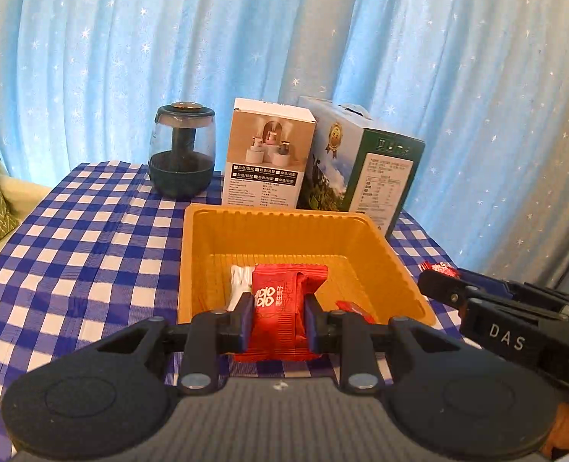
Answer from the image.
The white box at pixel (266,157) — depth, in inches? 17.9 inches.
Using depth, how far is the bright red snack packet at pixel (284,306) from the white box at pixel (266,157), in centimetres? 35.3 centimetres.
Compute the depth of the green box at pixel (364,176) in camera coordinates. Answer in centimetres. 41.1 centimetres.
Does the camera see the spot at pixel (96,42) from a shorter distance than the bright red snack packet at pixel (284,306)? No.
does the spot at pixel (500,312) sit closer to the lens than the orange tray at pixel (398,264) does Yes.
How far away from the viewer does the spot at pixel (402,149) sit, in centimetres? 40.0 centimetres.
